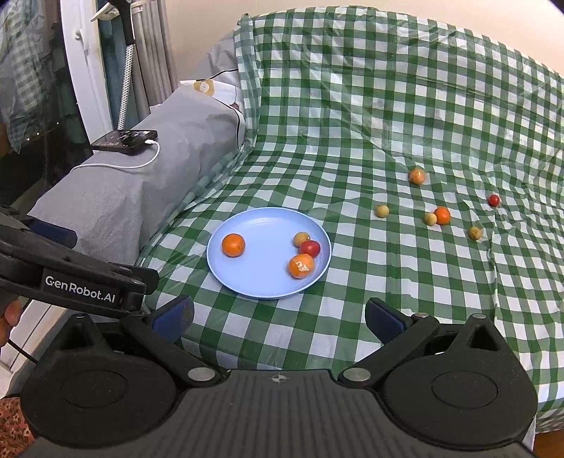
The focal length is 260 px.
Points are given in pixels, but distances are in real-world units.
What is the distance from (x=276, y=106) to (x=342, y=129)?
0.198m

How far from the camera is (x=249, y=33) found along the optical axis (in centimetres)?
60.2

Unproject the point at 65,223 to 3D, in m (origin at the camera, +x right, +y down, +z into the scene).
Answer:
(-0.318, -0.022, 0.293)

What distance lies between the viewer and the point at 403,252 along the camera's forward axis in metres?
0.430

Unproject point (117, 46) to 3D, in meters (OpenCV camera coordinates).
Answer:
(-0.592, -0.691, 0.624)

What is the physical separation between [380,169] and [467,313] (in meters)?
0.417

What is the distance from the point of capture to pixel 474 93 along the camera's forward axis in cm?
50.1

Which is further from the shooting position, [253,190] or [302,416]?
[253,190]

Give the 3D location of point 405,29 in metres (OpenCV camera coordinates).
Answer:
(0.334, -0.561, 0.484)

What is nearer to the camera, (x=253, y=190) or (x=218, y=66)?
(x=253, y=190)

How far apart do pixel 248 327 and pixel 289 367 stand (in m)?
0.080

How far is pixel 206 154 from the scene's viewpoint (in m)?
0.560

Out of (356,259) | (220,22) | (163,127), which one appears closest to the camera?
(356,259)

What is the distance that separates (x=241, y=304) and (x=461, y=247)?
16.52 inches

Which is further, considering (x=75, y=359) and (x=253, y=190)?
(x=253, y=190)

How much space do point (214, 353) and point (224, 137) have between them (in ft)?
1.630

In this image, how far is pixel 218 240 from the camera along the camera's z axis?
1.449 ft

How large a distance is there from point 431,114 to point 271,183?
48.8cm

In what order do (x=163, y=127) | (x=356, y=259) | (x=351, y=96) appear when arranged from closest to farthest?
(x=356, y=259), (x=163, y=127), (x=351, y=96)

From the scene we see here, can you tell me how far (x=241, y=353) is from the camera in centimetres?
32.2

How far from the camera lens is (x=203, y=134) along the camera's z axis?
1.788 feet

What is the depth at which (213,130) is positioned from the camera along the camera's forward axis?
57.3 centimetres

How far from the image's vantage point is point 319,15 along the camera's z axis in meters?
0.543
